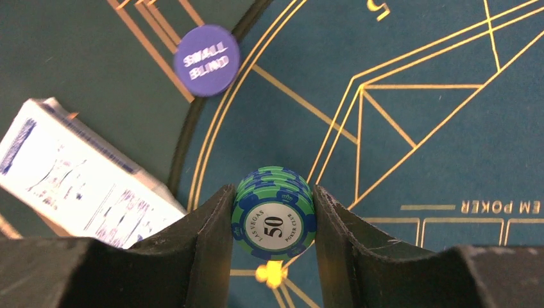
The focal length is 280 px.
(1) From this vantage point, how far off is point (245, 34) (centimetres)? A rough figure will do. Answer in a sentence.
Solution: Looking through the camera, point (245, 34) is about 19 cm away.
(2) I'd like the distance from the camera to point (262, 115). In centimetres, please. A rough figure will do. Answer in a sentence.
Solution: In camera coordinates, point (262, 115) has a depth of 20 cm.
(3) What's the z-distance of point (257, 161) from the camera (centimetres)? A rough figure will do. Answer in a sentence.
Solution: The camera is separated from point (257, 161) by 21 cm.
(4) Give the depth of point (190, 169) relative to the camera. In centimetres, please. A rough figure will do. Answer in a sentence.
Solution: From where the picture was taken, point (190, 169) is about 21 cm away.
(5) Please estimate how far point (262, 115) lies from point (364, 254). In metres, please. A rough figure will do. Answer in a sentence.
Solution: Going straight from point (262, 115) to point (364, 254) covers 0.15 m.
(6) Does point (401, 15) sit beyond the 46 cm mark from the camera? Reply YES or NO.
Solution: NO
